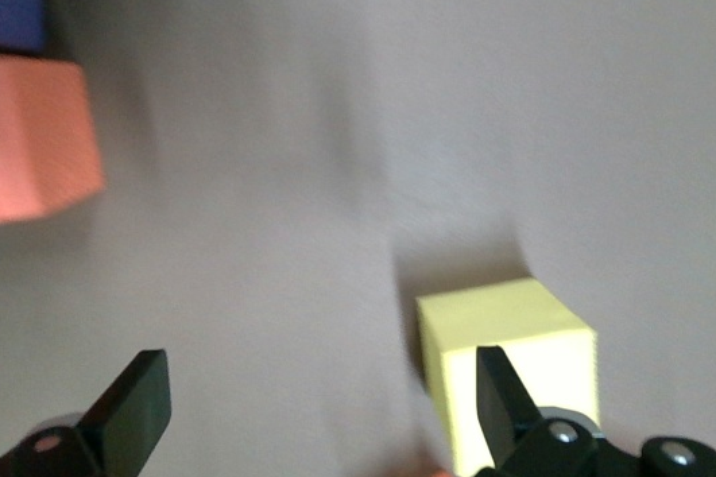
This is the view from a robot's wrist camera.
1. Suppose the photo is turned upside down. Does the orange block at <11, 154> end up nearer the top than the yellow cube at <514, 315>?
No.
2. If this shot were printed on clear film and looked at from the front, would the yellow cube at <514, 315> appear on the right or left of the orange block at <11, 154>?
Right.
3. Is this statement true or false: the yellow cube at <514, 315> is not to the right of the orange block at <11, 154>?
False.
